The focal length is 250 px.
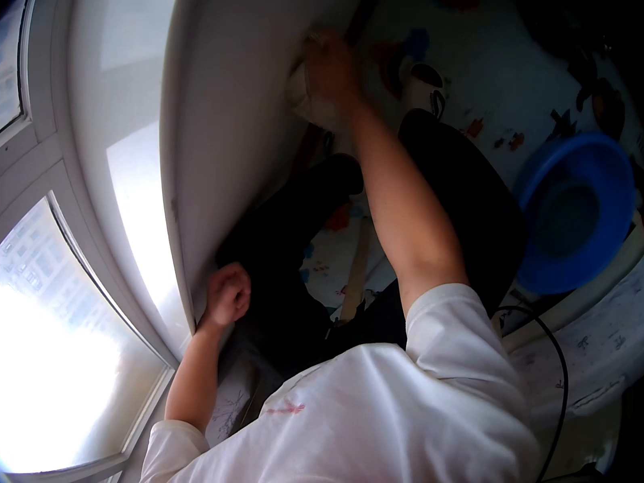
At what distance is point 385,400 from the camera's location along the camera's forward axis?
0.17 meters

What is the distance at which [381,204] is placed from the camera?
27.3 cm

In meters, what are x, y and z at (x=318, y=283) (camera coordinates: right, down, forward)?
(-0.015, 0.194, 1.119)

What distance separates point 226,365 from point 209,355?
0.94 meters

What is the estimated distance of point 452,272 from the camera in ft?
0.73

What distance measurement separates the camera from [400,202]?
0.25 meters

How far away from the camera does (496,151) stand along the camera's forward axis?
0.54 meters

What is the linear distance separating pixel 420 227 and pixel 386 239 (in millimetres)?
48

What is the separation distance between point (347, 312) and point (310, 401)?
0.39 m

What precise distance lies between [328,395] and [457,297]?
0.15 m

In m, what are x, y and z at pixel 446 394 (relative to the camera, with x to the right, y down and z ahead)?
(0.092, 0.109, 0.135)

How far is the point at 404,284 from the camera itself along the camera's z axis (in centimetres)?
26.0

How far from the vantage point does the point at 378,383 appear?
7.34 inches

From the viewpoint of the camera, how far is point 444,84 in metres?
0.48

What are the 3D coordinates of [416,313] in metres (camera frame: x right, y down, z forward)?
(0.088, 0.065, 0.209)

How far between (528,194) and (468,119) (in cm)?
25.0

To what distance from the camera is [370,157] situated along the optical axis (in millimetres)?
264
